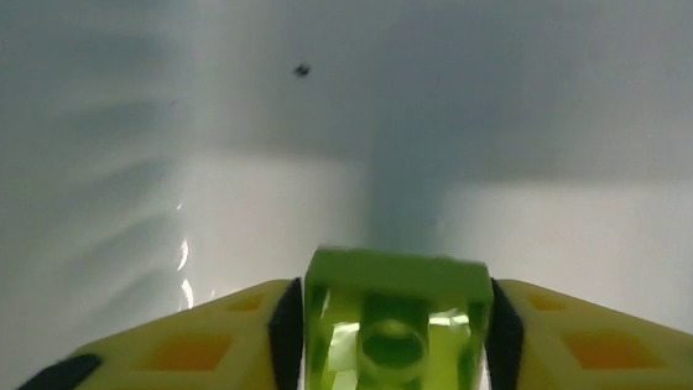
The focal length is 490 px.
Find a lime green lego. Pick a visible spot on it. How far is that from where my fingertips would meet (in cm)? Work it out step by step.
Where the fingertips would meet: pixel (393, 303), depth ≈ 9.3 cm
Lime green lego: pixel (397, 323), depth ≈ 8.1 cm
Forward = object depth - fingertip depth = 8.1 - 9.3 = -1.2 cm
Right of the fingertips ≈ 0.0 cm
Down from the fingertips ≈ -0.1 cm
Distance = √(forward² + right² + down²) = √((-1.2)² + 0.0² + (-0.1)²) = 1.2 cm
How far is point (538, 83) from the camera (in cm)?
11.1
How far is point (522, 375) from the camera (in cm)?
7.0
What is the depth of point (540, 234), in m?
0.118
